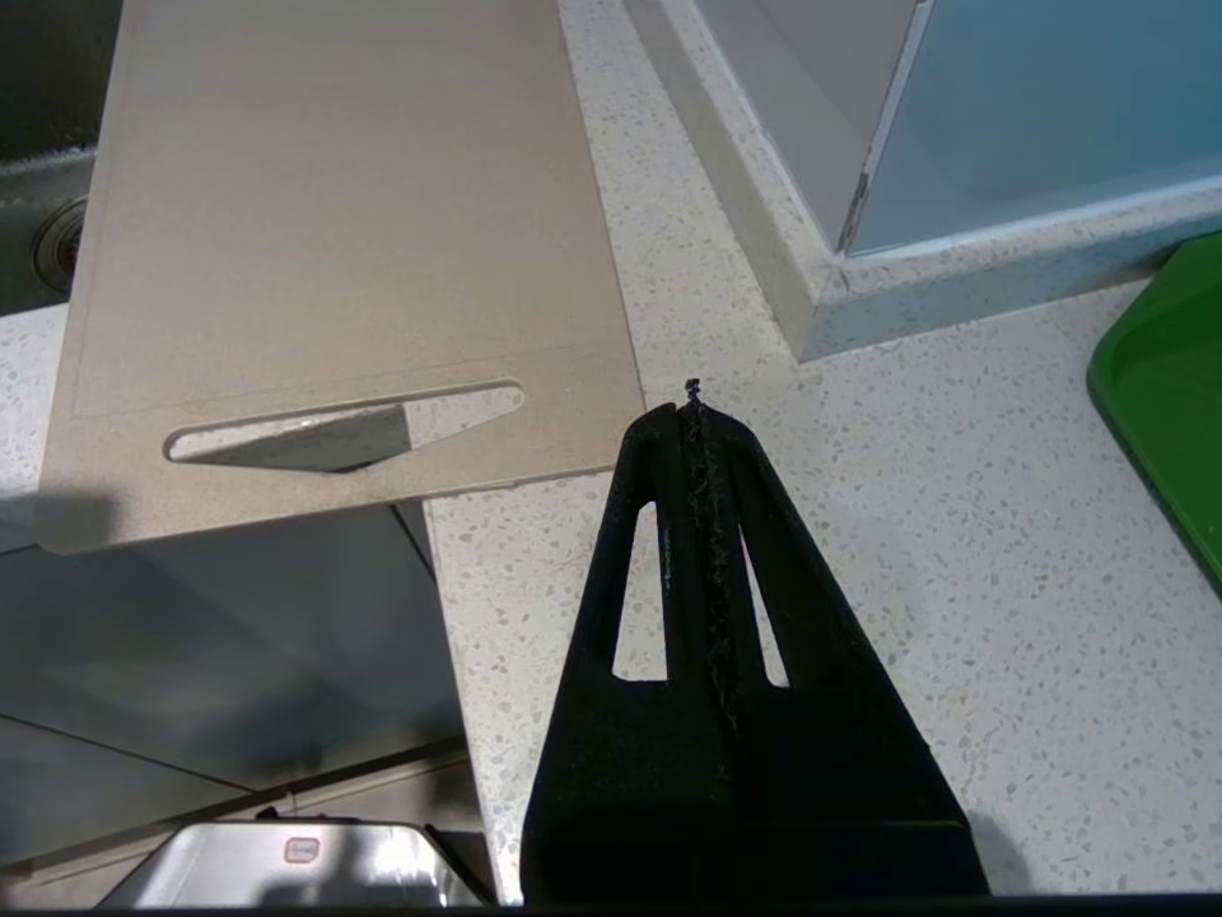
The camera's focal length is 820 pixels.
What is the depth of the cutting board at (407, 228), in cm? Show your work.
Actual size ~ 26.6 cm
Opposite edges: (76, 280), (598, 199)
Size in the image = sqrt((598 - 76)**2 + (280 - 199)**2) = 528 px
Distance = focal length * actual size / size in the image = 820 * 26.6 / 528 = 41.3 cm
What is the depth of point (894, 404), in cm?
34.9
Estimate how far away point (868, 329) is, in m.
0.36
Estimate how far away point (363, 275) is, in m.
0.40
